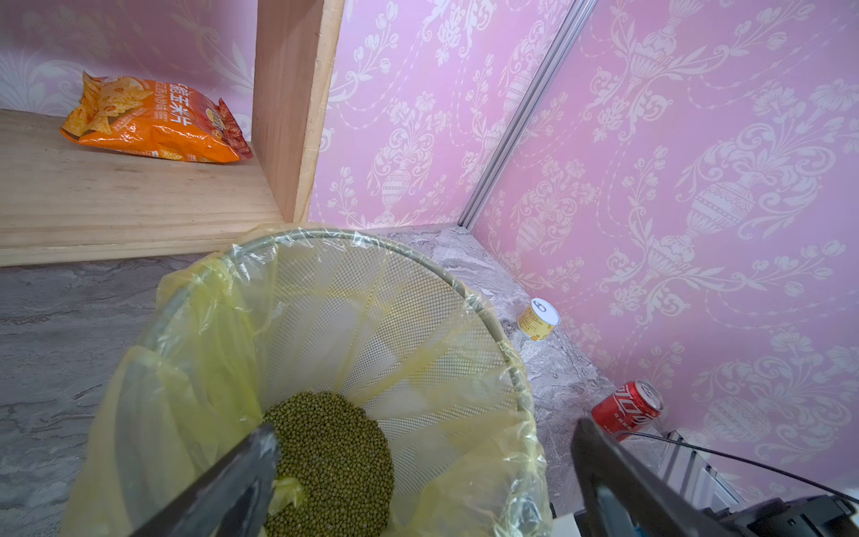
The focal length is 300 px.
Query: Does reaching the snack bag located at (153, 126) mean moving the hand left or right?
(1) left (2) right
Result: 1
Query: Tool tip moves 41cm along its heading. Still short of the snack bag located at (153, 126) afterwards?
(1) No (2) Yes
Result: 1
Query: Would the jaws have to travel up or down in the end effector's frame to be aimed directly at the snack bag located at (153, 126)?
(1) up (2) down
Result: 1
